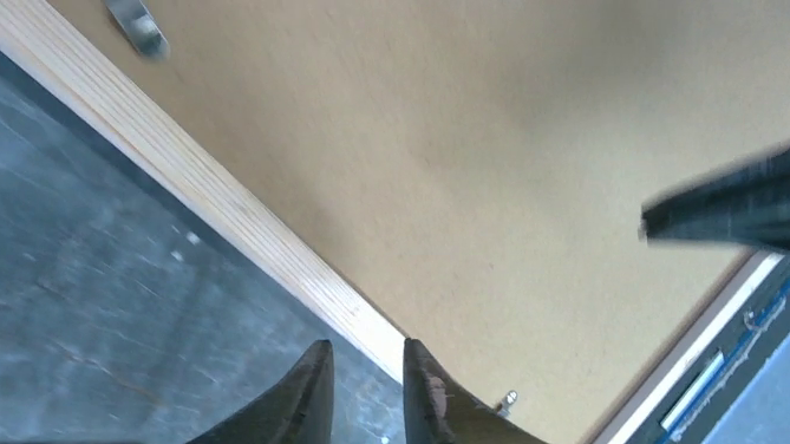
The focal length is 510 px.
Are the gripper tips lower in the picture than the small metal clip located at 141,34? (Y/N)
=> Y
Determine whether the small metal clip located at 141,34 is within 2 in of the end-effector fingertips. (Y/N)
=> N
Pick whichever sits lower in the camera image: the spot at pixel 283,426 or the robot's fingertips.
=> the spot at pixel 283,426
